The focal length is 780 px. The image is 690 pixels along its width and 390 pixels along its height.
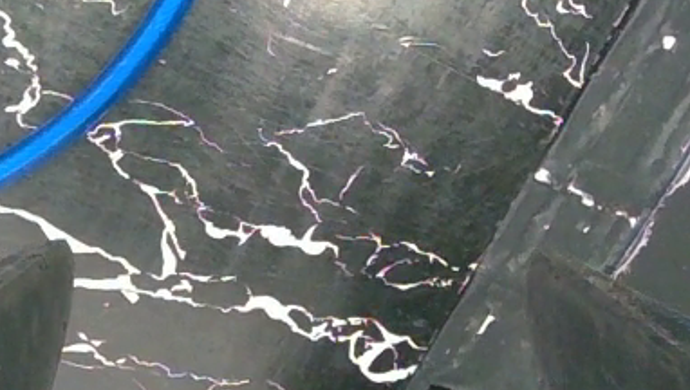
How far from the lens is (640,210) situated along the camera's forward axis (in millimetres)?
367

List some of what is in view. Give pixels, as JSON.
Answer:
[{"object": "blue cable", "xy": [154, 35]}]

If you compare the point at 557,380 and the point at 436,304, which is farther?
the point at 436,304

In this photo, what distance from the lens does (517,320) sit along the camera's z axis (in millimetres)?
379

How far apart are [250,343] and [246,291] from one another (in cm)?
2.6

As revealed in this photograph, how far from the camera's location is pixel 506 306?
1.222ft

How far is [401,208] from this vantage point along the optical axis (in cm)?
33.8

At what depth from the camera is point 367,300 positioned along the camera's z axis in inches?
13.83

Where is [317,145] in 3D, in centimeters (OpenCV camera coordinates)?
(-1.2, -2.0, 31.8)

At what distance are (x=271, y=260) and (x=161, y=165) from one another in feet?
0.208

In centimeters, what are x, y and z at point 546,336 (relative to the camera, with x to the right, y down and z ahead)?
(3.6, 2.5, 14.1)

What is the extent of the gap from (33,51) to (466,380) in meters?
0.248

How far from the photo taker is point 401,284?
1.157 feet

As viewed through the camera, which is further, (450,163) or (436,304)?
(436,304)

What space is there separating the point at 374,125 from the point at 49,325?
20.1 centimetres

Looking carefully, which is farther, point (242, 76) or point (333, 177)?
point (333, 177)

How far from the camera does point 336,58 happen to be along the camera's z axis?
307 mm

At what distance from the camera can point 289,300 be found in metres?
0.342
